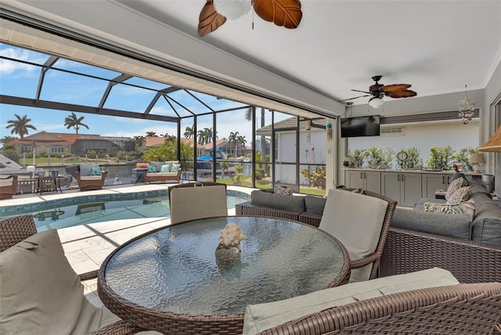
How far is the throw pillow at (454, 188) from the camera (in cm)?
346.3
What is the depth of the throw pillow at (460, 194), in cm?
272.5
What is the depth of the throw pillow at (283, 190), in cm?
312.1
